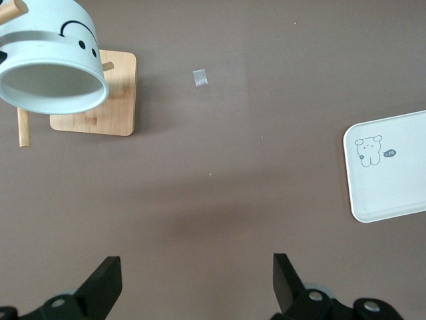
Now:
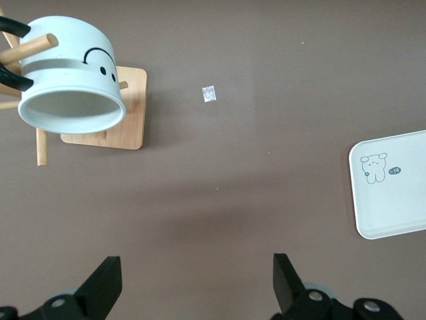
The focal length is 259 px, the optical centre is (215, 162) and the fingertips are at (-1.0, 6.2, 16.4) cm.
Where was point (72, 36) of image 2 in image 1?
[47, 7]
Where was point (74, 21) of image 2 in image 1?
out of view
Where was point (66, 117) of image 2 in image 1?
[47, 96]
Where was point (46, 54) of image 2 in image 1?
[19, 25]
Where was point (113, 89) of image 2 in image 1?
[94, 64]
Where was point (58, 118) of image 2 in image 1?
[39, 97]
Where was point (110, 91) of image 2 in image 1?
[90, 65]
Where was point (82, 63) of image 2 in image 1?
[59, 36]
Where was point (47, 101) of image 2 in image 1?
[23, 76]
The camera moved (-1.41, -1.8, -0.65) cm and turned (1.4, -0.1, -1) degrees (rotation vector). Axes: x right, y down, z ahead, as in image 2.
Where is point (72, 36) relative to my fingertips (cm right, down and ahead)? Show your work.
Same point in image 1: (47, 7)
Lens distortion: small
Without the rotation = (47, 7) rotated by (-1.4, 0.1, 1) degrees = (53, 13)
Shift in y = 13 - 36 = -23 px
Pixels from centre = 13 - 162 = -149 px
Depth = (focal length · move down - pixels from centre · move ahead) / shift = (259 · (-1.8) - (-149) · (-0.65)) / (-23) = (-466.2 - 96.85) / (-23) = -563.05 / (-23) = 24.5 cm
Right of the camera ≈ -13.7 cm
Down from the camera ≈ -12.1 cm
Offset = (right, down, depth) - fingertips = (-13.7, -12.1, 24.5) - (-1.0, 6.2, 16.4) = (-12.7, -18.3, 8.1) cm
Between the fingers? no
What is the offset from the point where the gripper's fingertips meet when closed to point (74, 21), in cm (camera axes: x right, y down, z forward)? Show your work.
Same point in image 1: out of view, so can't triangulate
Depth by eye ≈ 25.2 cm
Right of the camera ≈ -13.9 cm
Down from the camera ≈ -14.0 cm
Offset = (right, down, depth) - fingertips = (-13.9, -14.0, 25.2) - (-1.0, 6.2, 16.4) = (-12.9, -20.2, 8.8) cm
Between the fingers? no
